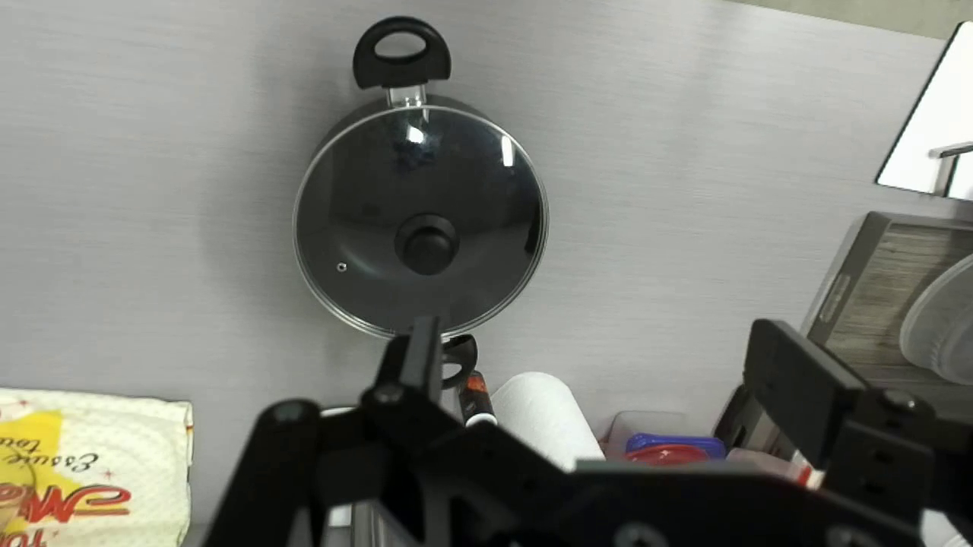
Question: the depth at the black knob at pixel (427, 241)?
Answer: About 52 cm

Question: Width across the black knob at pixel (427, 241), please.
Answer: About 6 cm

